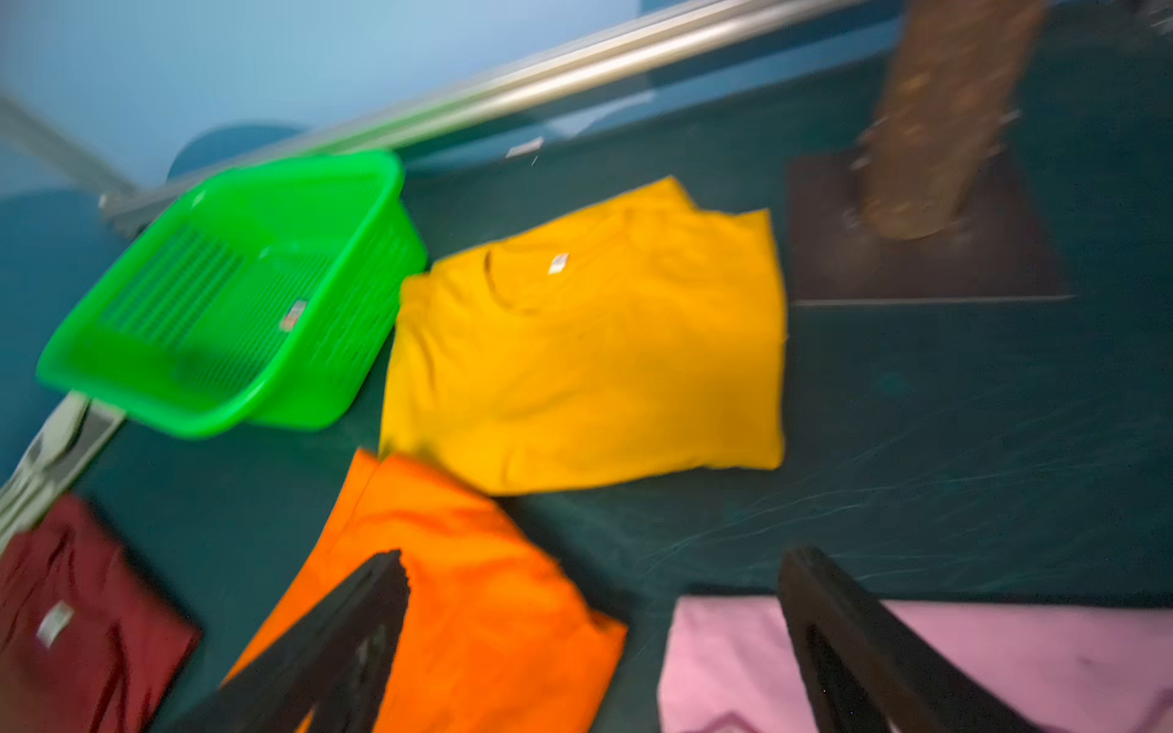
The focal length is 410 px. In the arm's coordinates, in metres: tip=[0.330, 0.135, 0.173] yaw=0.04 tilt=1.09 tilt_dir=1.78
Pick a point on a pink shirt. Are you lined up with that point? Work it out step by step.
Pink shirt: at (729, 659)
Spot straight below the gripper: (678, 631)
Gap right in the image ≈ 0.024 m
Gap up in the image ≈ -0.012 m
Image right, in the arm's axes = (cos(yaw), sin(yaw)) = (cos(0.04), sin(0.04)) = (0.999, 0.040)
Image up, in the arm's axes = (-sin(yaw), cos(yaw)) = (-0.040, 0.999)
Move = gap right × image right + gap up × image up = 0.024 × (0.999, 0.040) + (-0.012) × (-0.040, 0.999) = (0.024, -0.011) m
New position = tip + move = (0.330, 0.135) + (0.024, -0.011) = (0.354, 0.124) m
Length of the move = √(0.024² + (-0.011)²) = 0.026 m
Lined up (within 0.02 m)? 0.026 ≥ 0.02, so no
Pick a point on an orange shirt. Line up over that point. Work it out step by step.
Orange shirt: at (457, 571)
Spot straight below the gripper: (678, 631)
Gap right in the image ≈ -0.132 m
Gap up in the image ≈ 0.029 m
Image right, in the arm's axes = (cos(yaw), sin(yaw)) = (cos(0.04), sin(0.04)) = (0.999, 0.040)
Image up, in the arm's axes = (-sin(yaw), cos(yaw)) = (-0.040, 0.999)
Move = gap right × image right + gap up × image up = -0.132 × (0.999, 0.040) + 0.029 × (-0.040, 0.999) = (-0.133, 0.024) m
New position = tip + move = (0.330, 0.135) + (-0.133, 0.024) = (0.197, 0.159) m
Length of the move = √((-0.133)² + 0.024²) = 0.135 m
Already lined up (within 0.02 m)? 0.135 ≥ 0.02, so no
